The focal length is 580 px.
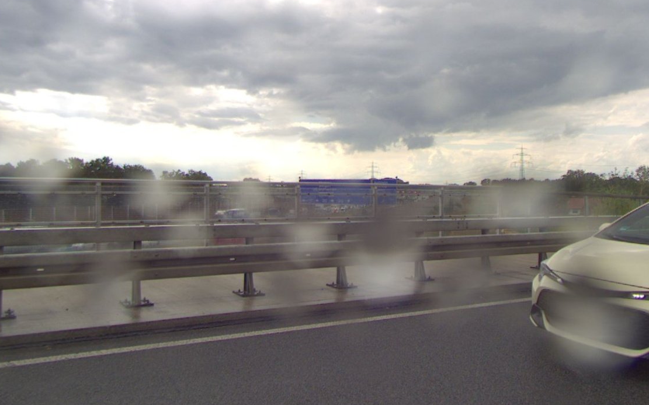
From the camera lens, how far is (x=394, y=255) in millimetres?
7670

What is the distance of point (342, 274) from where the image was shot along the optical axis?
7.67 metres

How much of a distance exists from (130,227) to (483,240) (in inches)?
203

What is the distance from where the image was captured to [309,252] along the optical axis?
7051mm

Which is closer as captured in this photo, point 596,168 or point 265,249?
point 265,249

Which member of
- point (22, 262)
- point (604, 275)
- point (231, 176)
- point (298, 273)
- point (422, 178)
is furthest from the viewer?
point (422, 178)

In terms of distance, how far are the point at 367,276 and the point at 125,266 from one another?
3383mm

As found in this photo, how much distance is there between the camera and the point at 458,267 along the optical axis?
29.6 feet

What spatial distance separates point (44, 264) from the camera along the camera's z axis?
553 centimetres

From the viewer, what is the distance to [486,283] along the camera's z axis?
7.96 m

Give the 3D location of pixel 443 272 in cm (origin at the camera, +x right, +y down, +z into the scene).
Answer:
(168, 96, 830)

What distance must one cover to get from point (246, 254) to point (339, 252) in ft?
4.03

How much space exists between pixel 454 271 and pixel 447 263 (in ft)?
3.22

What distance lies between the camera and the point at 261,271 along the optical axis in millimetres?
8105

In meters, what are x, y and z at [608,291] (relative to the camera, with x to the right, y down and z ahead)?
(2.72, 0.81, 5.62)

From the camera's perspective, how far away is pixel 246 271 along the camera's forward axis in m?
6.81

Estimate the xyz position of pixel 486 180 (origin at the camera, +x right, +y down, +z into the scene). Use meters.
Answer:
(3.75, -0.51, 13.46)

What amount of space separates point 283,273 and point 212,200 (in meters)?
2.66

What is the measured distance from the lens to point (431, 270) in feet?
28.0

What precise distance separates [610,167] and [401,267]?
6830cm

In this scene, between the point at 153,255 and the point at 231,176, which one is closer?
the point at 153,255

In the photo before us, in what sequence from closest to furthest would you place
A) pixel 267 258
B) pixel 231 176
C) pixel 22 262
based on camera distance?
1. pixel 22 262
2. pixel 267 258
3. pixel 231 176

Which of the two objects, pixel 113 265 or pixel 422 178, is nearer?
pixel 113 265
